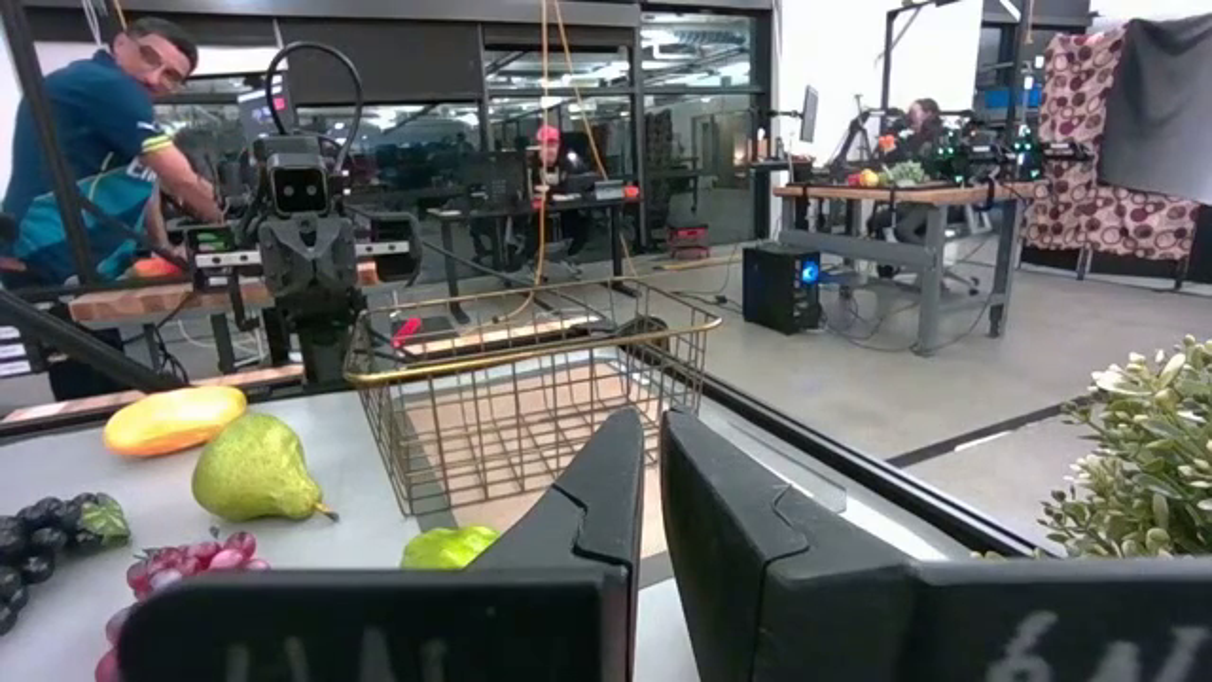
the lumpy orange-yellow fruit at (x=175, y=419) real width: 5.6 cm
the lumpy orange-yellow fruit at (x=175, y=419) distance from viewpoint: 57.4 cm
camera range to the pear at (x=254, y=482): 44.8 cm
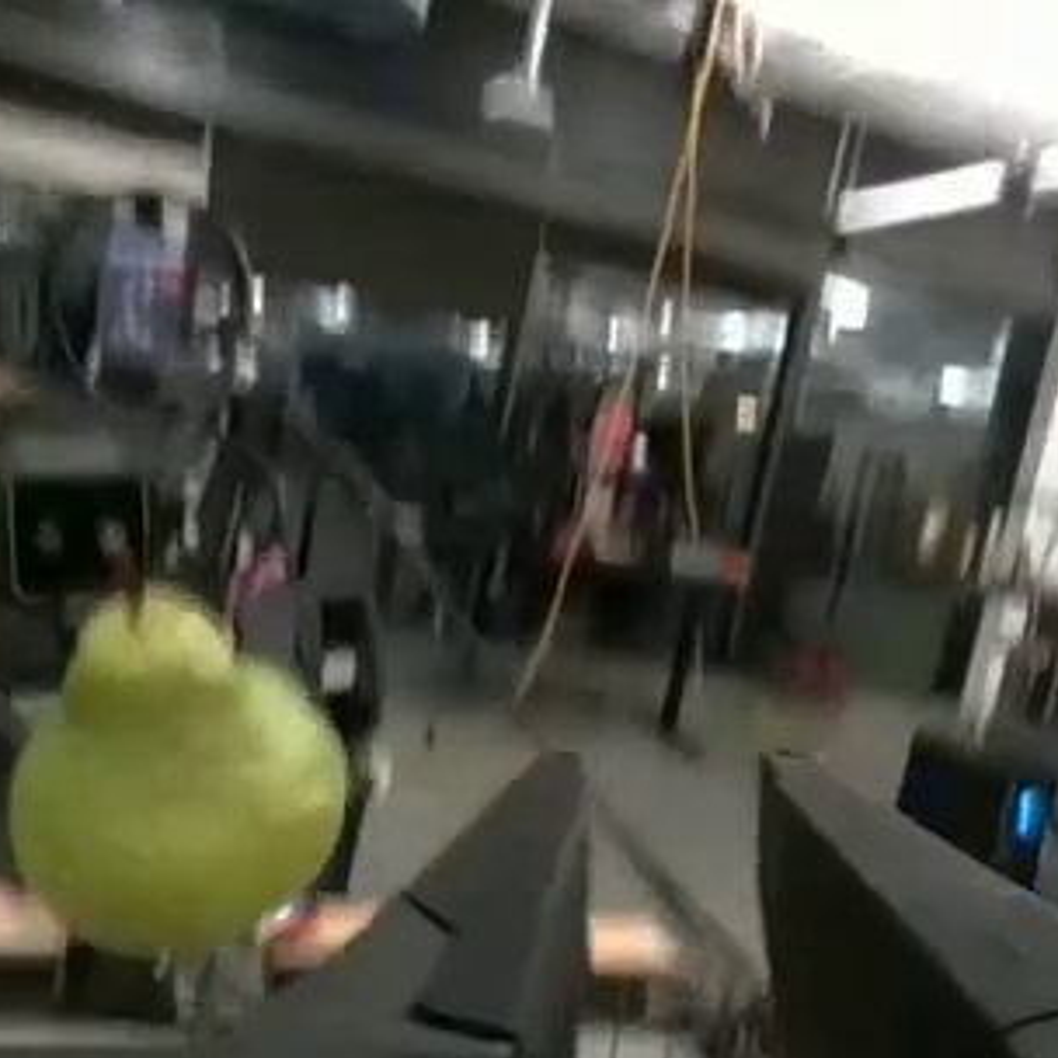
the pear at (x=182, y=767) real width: 7.0 cm
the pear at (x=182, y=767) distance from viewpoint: 25.1 cm
